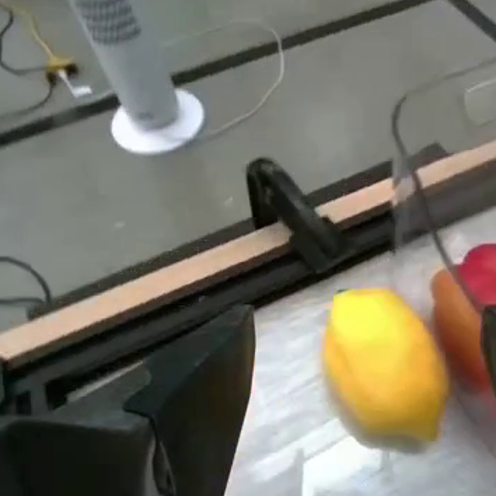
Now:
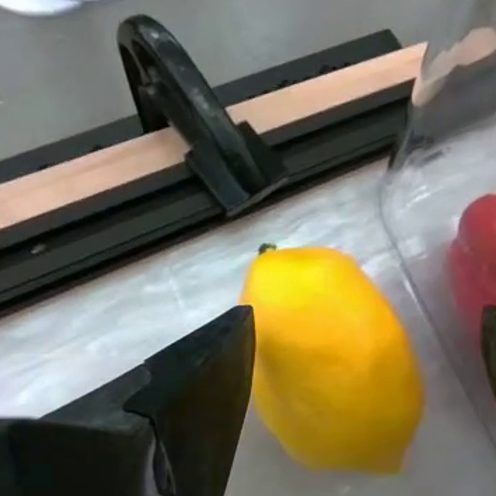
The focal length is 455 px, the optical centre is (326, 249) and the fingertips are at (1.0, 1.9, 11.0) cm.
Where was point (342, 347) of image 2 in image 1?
[388, 351]
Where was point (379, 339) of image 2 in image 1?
[412, 344]
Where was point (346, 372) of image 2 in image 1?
[391, 366]
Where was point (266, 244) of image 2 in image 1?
[341, 289]
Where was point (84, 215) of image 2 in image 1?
[222, 280]
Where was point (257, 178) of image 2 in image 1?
[335, 250]
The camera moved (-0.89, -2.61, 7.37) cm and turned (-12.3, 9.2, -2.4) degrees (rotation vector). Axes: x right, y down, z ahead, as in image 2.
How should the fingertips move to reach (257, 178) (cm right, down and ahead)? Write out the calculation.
Match in image 1: (335, 250)
Lens distortion: small
Without the rotation = (335, 250) rotated by (12.3, -9.2, 2.4) degrees = (263, 149)
Shift in y = 149 - 178 = -29 px
Pixels from centre = 149 - 249 = -100 px
Depth = (focal length * move down - pixels from centre * move ahead) / shift = (455 * (-2.61) - (-100) * 7.37) / (-29) = (-1187.55 - (-737)) / (-29) = -450.55 / (-29) = 15.5 cm
Right of the camera = (x - centre x) * depth / focal length = (257 - 326) * 15.5 / 455 = -2.4 cm
Down from the camera = (y - centre y) * depth / focal length = (178 - 249) * 15.5 / 455 = -2.4 cm
From the fingertips = (right, down, depth) - fingertips = (-2.4, -2.4, 15.5) - (1.0, 1.9, 11.0) = (-3.4, -4.3, 4.5) cm
Would closing now pinch that exact spot? no
